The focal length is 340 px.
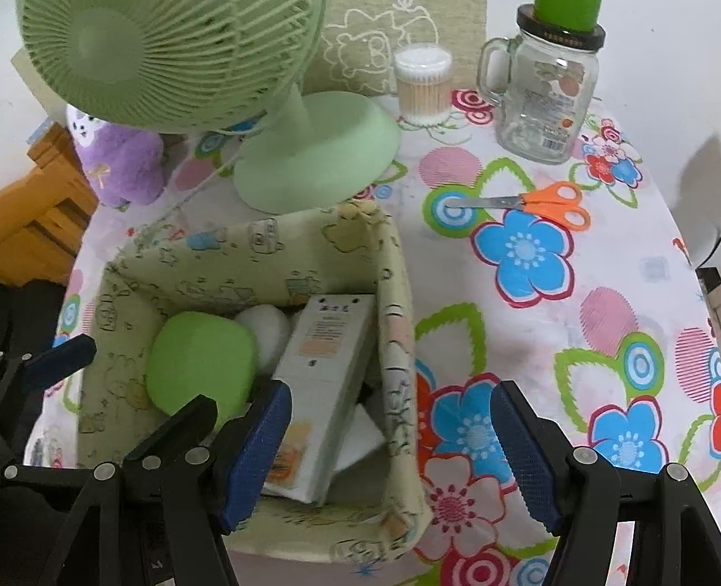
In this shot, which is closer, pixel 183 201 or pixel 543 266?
pixel 543 266

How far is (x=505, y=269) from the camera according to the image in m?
0.24

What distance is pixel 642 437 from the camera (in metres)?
0.17

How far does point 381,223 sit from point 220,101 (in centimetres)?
12.2

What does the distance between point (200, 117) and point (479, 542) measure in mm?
317

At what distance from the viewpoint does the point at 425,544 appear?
172 mm

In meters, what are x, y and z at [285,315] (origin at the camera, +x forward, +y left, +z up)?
(0.221, 0.049, -0.014)

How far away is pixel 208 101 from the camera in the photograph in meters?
0.16

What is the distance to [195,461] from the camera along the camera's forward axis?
72 mm

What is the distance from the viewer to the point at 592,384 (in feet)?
0.63

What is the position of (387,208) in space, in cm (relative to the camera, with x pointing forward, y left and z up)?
(28.3, -2.2, 7.1)

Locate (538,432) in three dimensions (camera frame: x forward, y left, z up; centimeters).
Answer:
(8.0, -4.8, -3.8)

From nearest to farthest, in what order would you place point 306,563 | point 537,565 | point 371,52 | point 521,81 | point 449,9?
point 537,565 → point 306,563 → point 521,81 → point 449,9 → point 371,52

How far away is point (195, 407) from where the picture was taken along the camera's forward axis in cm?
12.6

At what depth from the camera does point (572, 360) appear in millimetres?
202

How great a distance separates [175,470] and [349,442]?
114 mm

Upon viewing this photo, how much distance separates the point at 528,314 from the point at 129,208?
0.47m

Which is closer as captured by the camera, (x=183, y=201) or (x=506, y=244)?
(x=506, y=244)

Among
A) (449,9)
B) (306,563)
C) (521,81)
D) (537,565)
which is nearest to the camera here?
(537,565)

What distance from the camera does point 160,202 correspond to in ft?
1.17

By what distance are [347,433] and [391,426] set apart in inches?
2.26

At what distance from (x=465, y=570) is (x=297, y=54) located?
1.044 ft

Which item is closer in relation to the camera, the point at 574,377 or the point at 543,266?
the point at 574,377
